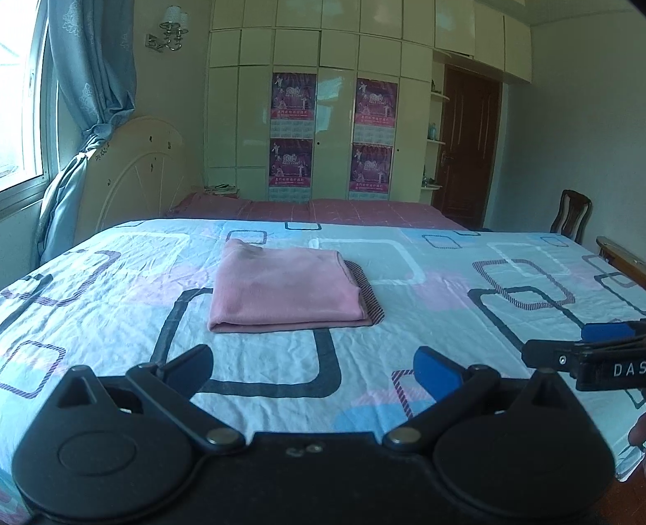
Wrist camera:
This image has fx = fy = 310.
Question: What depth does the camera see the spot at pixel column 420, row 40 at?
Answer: about 2.28 m

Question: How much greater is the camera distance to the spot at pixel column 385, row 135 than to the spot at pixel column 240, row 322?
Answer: about 2.25 m

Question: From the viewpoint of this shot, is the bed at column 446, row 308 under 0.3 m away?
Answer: no

